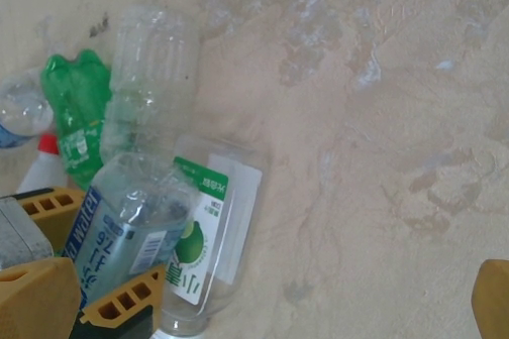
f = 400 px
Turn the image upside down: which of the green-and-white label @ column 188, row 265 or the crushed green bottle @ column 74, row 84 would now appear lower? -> the crushed green bottle
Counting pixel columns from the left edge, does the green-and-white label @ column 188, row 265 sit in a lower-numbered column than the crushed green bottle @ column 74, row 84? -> no
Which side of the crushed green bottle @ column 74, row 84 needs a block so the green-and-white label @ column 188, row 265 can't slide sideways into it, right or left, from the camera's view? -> right
